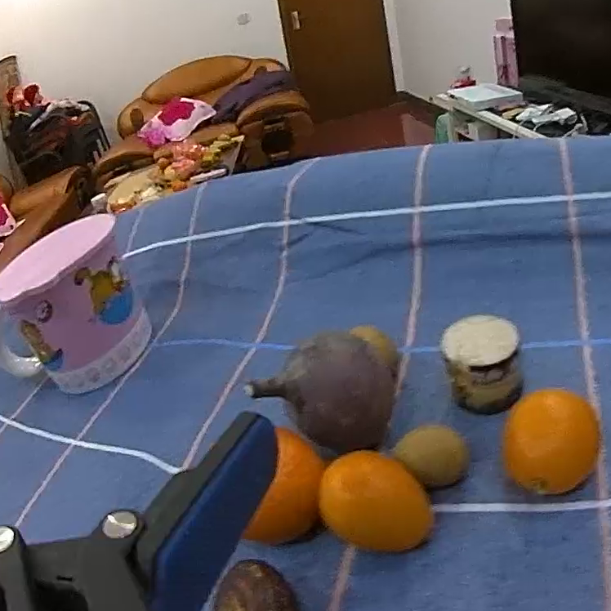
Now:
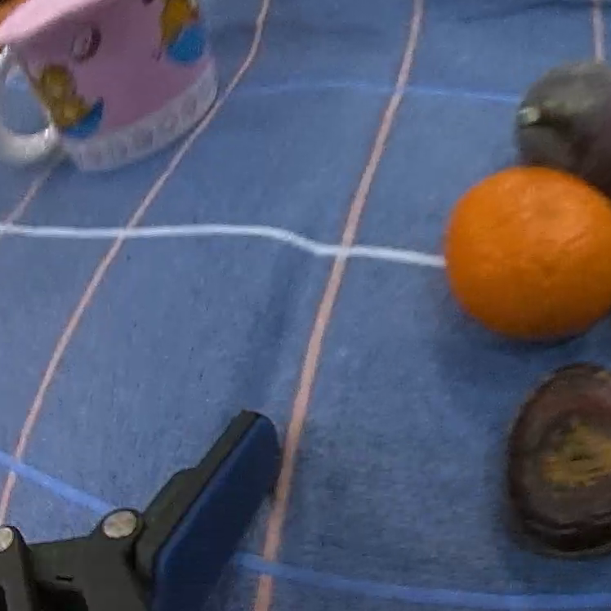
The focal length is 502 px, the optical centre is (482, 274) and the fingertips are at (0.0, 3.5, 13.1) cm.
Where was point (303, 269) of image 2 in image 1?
[156, 481]
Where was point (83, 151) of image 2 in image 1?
[57, 378]
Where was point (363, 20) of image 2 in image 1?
[245, 280]
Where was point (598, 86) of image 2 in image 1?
[313, 358]
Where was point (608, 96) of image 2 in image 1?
[317, 367]
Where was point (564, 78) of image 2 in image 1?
[295, 353]
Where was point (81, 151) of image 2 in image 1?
[56, 377]
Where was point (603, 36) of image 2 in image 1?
[421, 275]
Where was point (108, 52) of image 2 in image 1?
[59, 317]
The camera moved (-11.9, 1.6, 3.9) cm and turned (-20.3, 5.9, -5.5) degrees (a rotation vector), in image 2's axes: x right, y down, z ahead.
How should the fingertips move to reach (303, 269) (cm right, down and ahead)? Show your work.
Same point in image 1: (156, 481)
Lens distortion: too large to triangulate
Depth: about 14.4 cm
Right of the camera: about -5.4 cm
Down from the camera: about -0.2 cm
Offset = (right, down, depth) - fingertips = (-5.4, -0.2, 14.4) - (0.0, 3.5, 13.1) = (-5.4, -3.7, 1.3) cm
Would the fingertips close on that exact spot? no
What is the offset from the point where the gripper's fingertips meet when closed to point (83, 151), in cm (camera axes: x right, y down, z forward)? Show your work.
Same point in image 1: (57, 378)
Lens distortion: too large to triangulate
Depth: about 16.6 cm
Right of the camera: about -17.8 cm
Down from the camera: about -5.5 cm
Offset = (right, down, depth) - fingertips = (-17.8, -5.5, 16.6) - (0.0, 3.5, 13.1) = (-17.8, -9.0, 3.5) cm
Would the fingertips close on that exact spot? no
